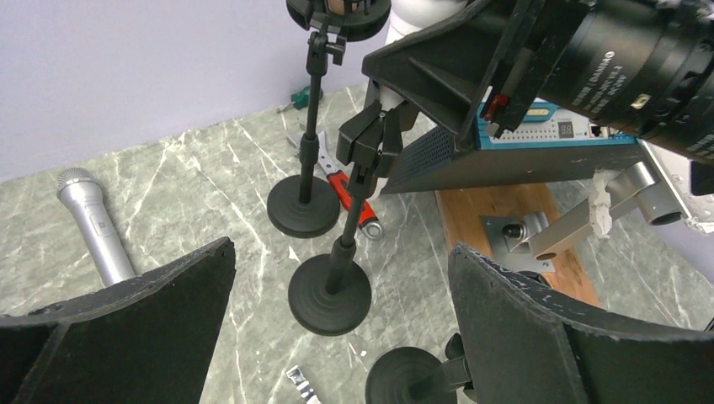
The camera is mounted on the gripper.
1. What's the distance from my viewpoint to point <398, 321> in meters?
Maybe 0.483 meters.
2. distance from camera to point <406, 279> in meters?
About 0.520 meters from the camera.
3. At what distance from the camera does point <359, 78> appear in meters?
Point <359, 78> sits about 0.751 meters away.
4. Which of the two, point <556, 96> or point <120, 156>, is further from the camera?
It would be point <120, 156>.
